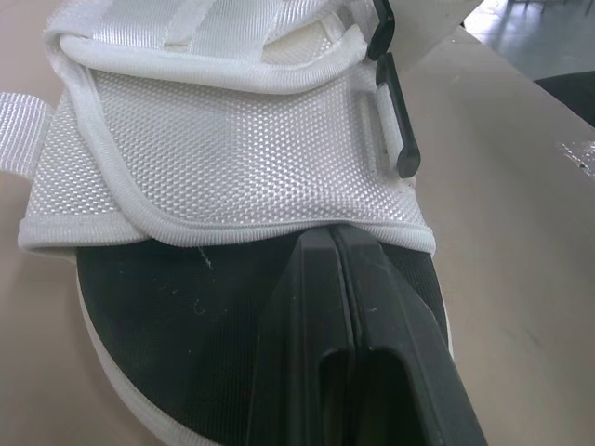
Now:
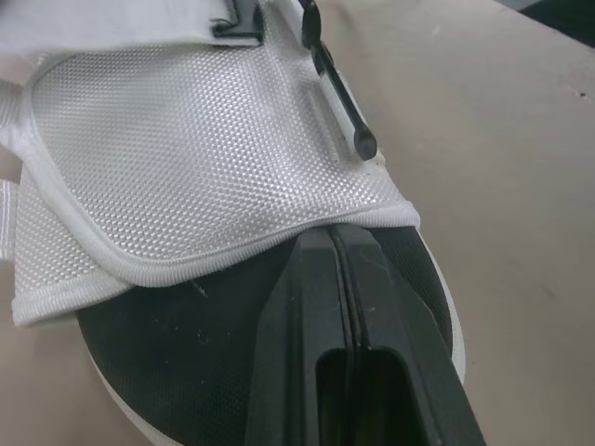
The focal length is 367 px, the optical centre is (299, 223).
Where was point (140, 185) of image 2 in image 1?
[177, 142]
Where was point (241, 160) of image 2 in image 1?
[284, 143]
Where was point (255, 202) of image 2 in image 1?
[289, 187]
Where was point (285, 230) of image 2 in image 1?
[310, 222]
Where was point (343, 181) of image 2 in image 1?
[376, 192]
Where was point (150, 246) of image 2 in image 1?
[175, 203]
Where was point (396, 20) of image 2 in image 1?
[434, 63]
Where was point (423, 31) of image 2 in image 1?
[458, 79]
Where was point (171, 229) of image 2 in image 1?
[201, 192]
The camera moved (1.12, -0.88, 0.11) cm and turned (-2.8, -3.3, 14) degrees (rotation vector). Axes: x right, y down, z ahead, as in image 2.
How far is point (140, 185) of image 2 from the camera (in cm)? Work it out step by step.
In image 1: (177, 142)
Lens distortion: small
Without the rotation = (177, 142) rotated by (2.8, 3.3, -14) degrees = (181, 154)
Parallax in x = 181 - 140 = 41 px
Pixels from centre = 181 - 299 = -118 px
Depth = (focal length · move right - pixels from centre · move ahead) / parallax = (367 · 1.12 - (-118) · 0.11) / 41 = (411.04 - (-12.98)) / 41 = 424.02 / 41 = 10.3 cm
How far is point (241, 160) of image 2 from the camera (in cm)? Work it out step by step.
In image 1: (284, 143)
Lens distortion: small
Without the rotation = (284, 143) rotated by (2.8, 3.3, -14) degrees = (284, 128)
Parallax in x = 284 - 241 = 43 px
Pixels from centre = 284 - 299 = -15 px
Depth = (focal length · move right - pixels from centre · move ahead) / parallax = (367 · 1.12 - (-15) · 0.11) / 43 = (411.04 - (-1.65)) / 43 = 412.69 / 43 = 9.6 cm
